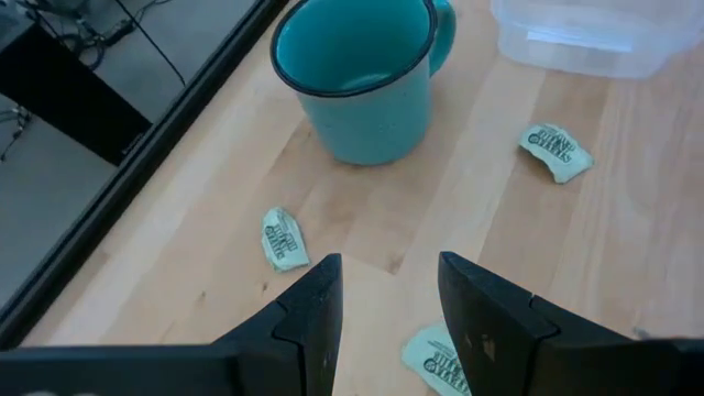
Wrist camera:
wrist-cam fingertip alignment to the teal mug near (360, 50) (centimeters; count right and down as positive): (-1, -7)
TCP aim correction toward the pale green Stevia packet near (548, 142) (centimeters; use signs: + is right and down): (13, -1)
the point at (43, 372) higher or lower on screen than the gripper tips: lower
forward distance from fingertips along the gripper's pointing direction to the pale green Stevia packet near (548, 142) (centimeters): 17
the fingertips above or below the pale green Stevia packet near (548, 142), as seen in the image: below
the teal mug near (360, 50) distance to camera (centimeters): 30
